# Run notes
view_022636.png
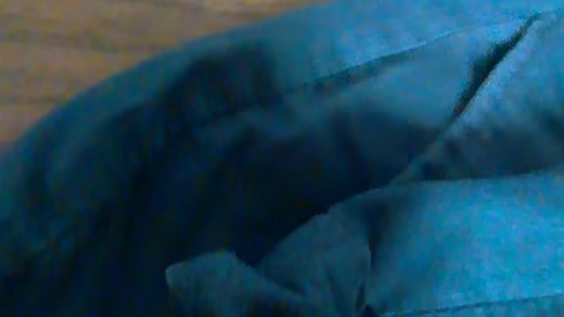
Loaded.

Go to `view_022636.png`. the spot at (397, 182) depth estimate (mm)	131
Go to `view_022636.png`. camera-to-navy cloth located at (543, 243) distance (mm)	134
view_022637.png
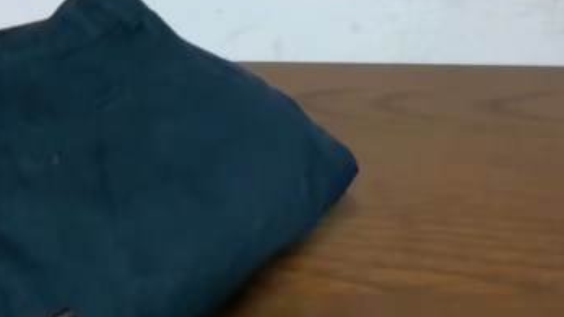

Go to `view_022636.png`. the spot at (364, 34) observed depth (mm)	133
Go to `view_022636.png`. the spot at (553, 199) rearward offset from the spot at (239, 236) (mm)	21
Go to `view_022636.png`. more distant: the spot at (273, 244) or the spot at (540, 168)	spot at (540, 168)
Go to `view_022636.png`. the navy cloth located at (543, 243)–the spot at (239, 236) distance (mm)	80
